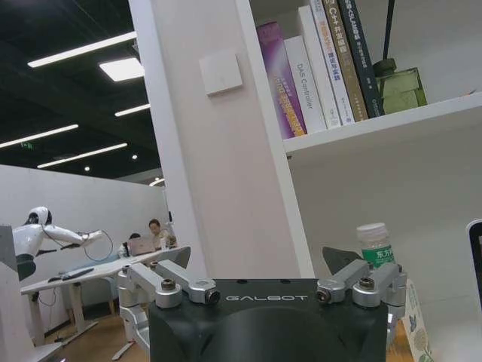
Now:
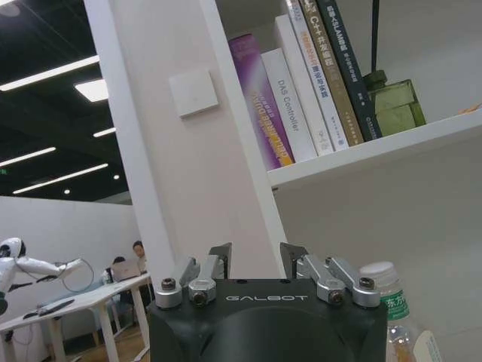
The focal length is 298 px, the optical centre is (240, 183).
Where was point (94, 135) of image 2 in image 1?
[116, 114]
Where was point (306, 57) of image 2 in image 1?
[323, 44]
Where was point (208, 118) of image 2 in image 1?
[232, 96]
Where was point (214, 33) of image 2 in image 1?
[245, 21]
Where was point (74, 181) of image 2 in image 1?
[94, 158]
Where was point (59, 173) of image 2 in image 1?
[81, 150]
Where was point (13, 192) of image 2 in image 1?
[38, 166]
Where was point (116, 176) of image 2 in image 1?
[134, 156]
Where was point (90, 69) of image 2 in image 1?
[115, 49]
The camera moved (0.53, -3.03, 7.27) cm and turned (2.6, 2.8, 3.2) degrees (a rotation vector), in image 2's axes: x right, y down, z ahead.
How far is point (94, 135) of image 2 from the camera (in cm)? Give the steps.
Same point in image 1: (116, 114)
Lens distortion: small
Without the rotation = (116, 114) rotated by (-2.6, -2.8, -3.2) degrees = (96, 134)
Disparity in x = 96 - 94 = 2 px, too small to triangulate
Depth by eye ~ 573.1 cm
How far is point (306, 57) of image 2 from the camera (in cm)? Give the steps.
Same point in image 1: (323, 44)
Lens distortion: small
Without the rotation = (323, 44) rotated by (-2.6, -2.8, -3.2) degrees = (299, 58)
Disparity in x = 299 - 306 = -7 px, too small to triangulate
Depth by eye ~ 40.1 cm
